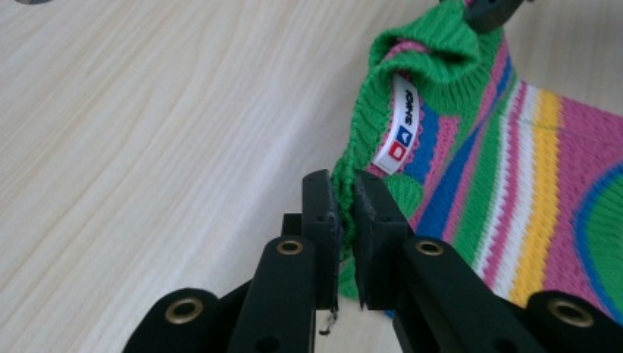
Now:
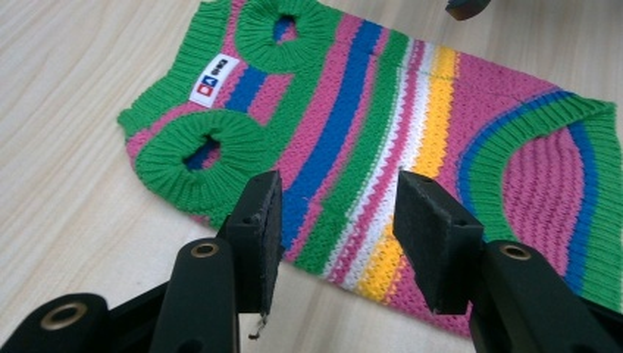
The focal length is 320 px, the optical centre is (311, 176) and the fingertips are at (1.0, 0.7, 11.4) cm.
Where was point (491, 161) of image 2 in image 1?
[609, 219]
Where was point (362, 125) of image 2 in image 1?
[471, 181]
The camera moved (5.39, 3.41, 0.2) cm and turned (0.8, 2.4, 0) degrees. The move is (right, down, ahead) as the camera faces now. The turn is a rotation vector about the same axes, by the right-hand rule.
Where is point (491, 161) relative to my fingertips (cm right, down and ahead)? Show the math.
Match in image 1: (609, 219)
Lens distortion: small
With the camera's turn undone = (609, 219) rotated by (-0.8, -2.4, 0) degrees = (585, 222)
Disparity in x = 585 − 491 = 94 px
Pixels from centre = 585 − 311 = 274 px
Depth = (focal length × move right − pixels from centre × move ahead) ÷ disparity = (320 × 5.39 − 274 × 0.2) ÷ 94 = (1724.8 − 54.8) ÷ 94 = 1670 ÷ 94 = 17.8 cm
Right of the camera = (x − centre x) × depth ÷ focal length = (491 − 311) × 17.8 ÷ 320 = 10.0 cm
Down from the camera = (y − centre y) × depth ÷ focal length = (161 − 176) × 17.8 ÷ 320 = -0.8 cm
Offset = (right, down, depth) − fingertips = (10.0, -0.8, 17.8) − (1.0, 0.7, 11.4) = (9.0, -1.5, 6.4) cm
Between the fingers? no
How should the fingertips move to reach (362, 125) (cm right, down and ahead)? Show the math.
Match in image 1: (471, 181)
Lens distortion: small
With the camera's turn undone = (471, 181) rotated by (-0.8, -2.4, 0) degrees = (455, 185)
Disparity in x = 455 − 362 = 93 px
Pixels from centre = 455 − 311 = 144 px
Depth = (focal length × move right − pixels from centre × move ahead) ÷ disparity = (320 × 5.39 − 144 × 0.2) ÷ 93 = (1724.8 − 28.8) ÷ 93 = 1696 ÷ 93 = 18.2 cm
Right of the camera = (x − centre x) × depth ÷ focal length = (362 − 311) × 18.2 ÷ 320 = 2.9 cm
Down from the camera = (y − centre y) × depth ÷ focal length = (125 − 176) × 18.2 ÷ 320 = -2.9 cm
Offset = (right, down, depth) − fingertips = (2.9, -2.9, 18.2) − (1.0, 0.7, 11.4) = (1.9, -3.6, 6.8) cm
Between the fingers? no
